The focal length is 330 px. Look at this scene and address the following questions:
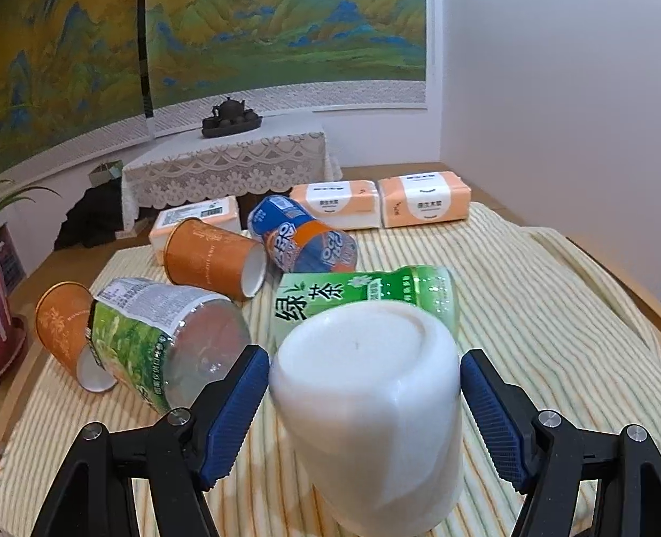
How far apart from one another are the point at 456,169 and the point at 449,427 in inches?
69.51

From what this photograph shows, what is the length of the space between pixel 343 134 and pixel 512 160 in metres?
0.916

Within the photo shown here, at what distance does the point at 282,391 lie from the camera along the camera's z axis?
10.6 centimetres

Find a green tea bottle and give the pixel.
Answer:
[364, 296]

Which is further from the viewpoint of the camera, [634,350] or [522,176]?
[522,176]

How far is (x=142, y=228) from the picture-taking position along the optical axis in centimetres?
127.4

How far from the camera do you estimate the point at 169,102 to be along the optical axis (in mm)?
1442

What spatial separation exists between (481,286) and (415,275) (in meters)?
0.129

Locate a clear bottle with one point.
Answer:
[171,331]

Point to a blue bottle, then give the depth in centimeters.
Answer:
(305, 240), 27.7 centimeters

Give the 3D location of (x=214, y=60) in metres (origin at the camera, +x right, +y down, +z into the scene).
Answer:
(-0.628, -1.051, 1.366)

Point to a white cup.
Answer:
(372, 411)

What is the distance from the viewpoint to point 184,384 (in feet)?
0.538

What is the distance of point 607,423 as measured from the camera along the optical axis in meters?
0.149

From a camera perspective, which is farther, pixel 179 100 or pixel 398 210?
pixel 179 100

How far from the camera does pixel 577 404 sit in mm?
170

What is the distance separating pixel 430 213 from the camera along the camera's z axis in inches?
15.85

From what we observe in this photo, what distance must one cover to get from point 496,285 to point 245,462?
0.272 metres

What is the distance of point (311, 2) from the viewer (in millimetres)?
1263

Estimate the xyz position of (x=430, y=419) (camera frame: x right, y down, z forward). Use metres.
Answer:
(0.031, 0.048, 0.093)

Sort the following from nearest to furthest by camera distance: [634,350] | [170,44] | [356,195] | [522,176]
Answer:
[634,350] → [356,195] → [522,176] → [170,44]
